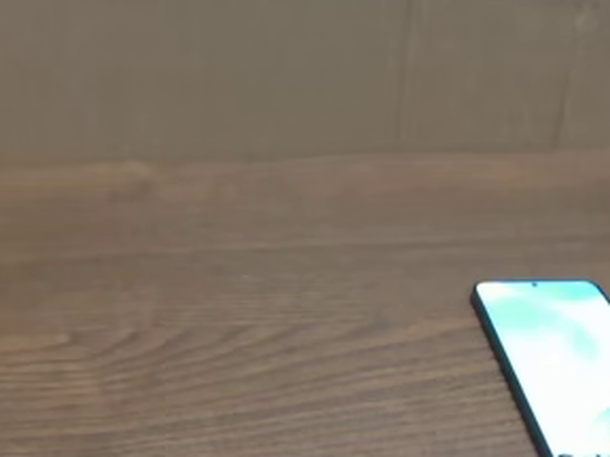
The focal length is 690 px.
- From the camera, how far is pixel (464, 392)? Report lengths in centimetres. Return JSON.
- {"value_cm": 35.9}
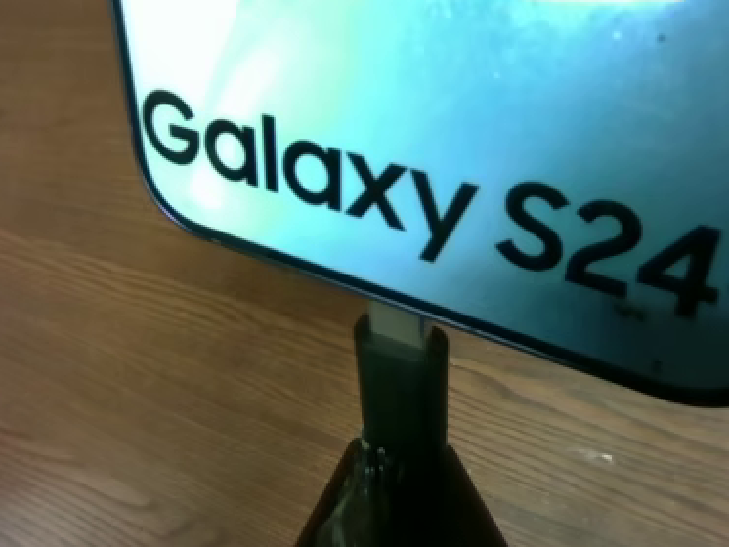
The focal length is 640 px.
- From the camera, how far is pixel (151, 456)? Report lengths in centimetres. Return JSON.
- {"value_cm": 51.1}
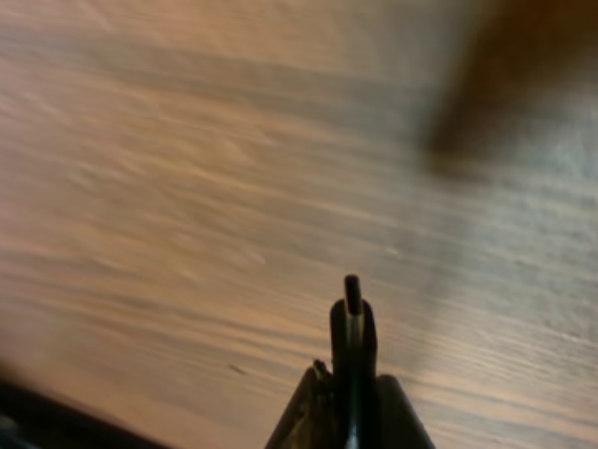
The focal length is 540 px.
- From the camera, how far is pixel (375, 196)? Report lengths in centimetres. Return JSON.
- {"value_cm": 11.3}
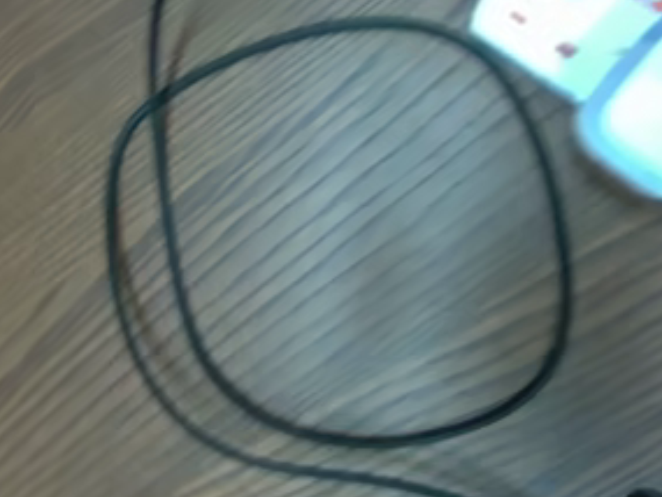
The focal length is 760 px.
- From the camera, how far is pixel (616, 323)? Report lengths in centimetres. Return JSON.
- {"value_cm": 32.5}
